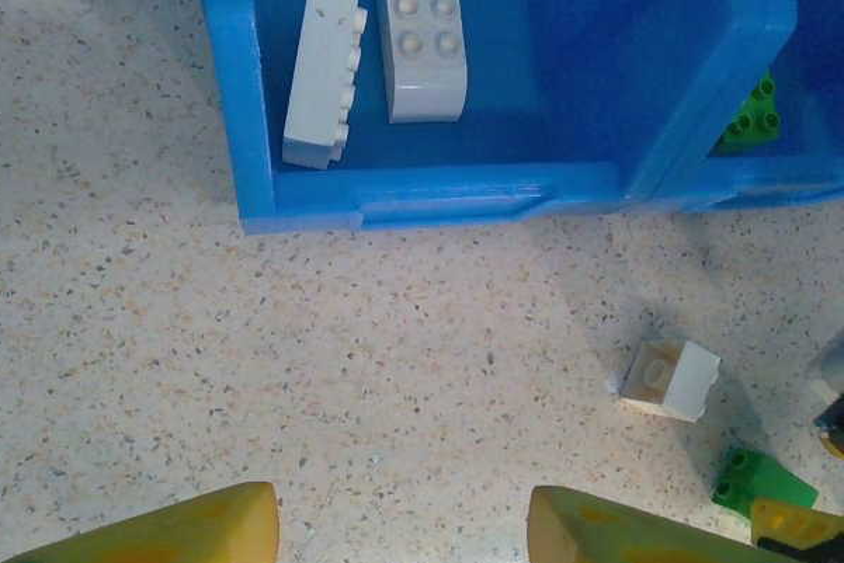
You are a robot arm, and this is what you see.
> How do I get my jaws over to the small white brick at (420, 25)? Need all three directions. In m, please.
0.006 m right, 0.077 m up and 0.188 m forward
> side-to-side offset of the green brick at (752, 475) from fingertips
In m, please.
0.168 m right
> if the hand moves 0.3 m straight ahead, does it still fall short of the green brick at (752, 475)
Yes or no?
no
